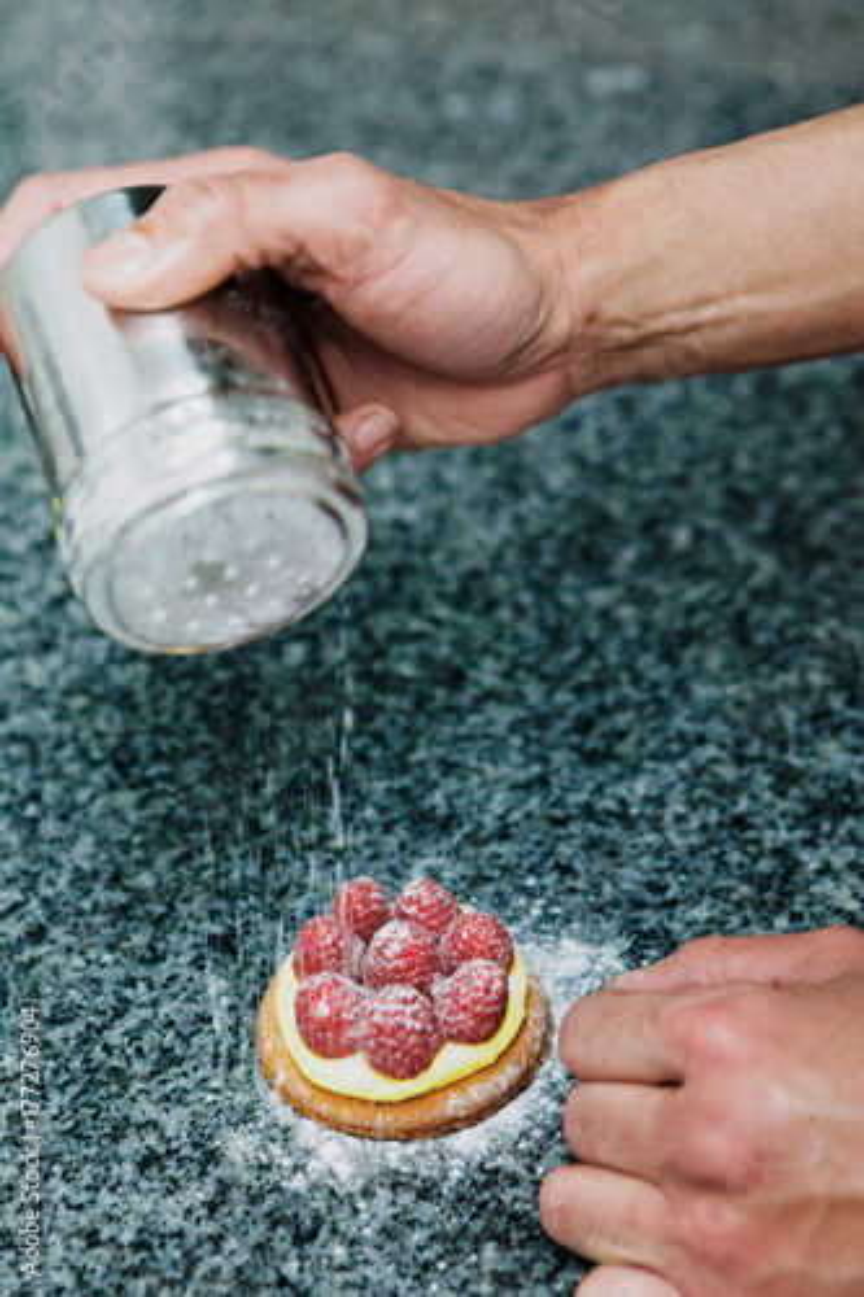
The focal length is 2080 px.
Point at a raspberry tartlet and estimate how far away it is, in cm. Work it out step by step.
Location: (403, 1015)
Opposite edges: (258, 1025), (548, 1005)
Size in pixels = √((548 − 258)² + (1025 − 1005)²) = 291 px
Real size ≈ 7.9 cm
Depth = focal length × real size ÷ size in pixels = 2080 × 7.9 ÷ 291 = 56.5 cm
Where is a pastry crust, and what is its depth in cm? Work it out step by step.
Location: (421, 1106)
Opposite edges: (278, 1090), (535, 1072)
Size in pixels = √((535 − 278)² + (1090 − 1072)²) = 258 px
Real size ≈ 6.9 cm
Depth = focal length × real size ÷ size in pixels = 2080 × 6.9 ÷ 258 = 55.6 cm
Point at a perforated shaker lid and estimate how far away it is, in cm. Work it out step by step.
Location: (214, 543)
Opposite edges: (71, 574), (361, 509)
Size in pixels = √((361 − 71)² + (574 − 509)²) = 297 px
Real size ≈ 7.3 cm
Depth = focal length × real size ÷ size in pixels = 2080 × 7.3 ÷ 297 = 51.1 cm
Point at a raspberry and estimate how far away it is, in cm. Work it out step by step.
Location: (400, 1033)
Opposite edges: (400, 987), (403, 1080)
Size in pixels = √((403 − 400)² + (1080 − 987)²) = 93 px
Real size ≈ 2.5 cm
Depth = focal length × real size ÷ size in pixels = 2080 × 2.5 ÷ 93 = 55.9 cm
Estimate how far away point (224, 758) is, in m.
0.676
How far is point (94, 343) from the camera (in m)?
0.509
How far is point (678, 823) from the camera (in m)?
0.643
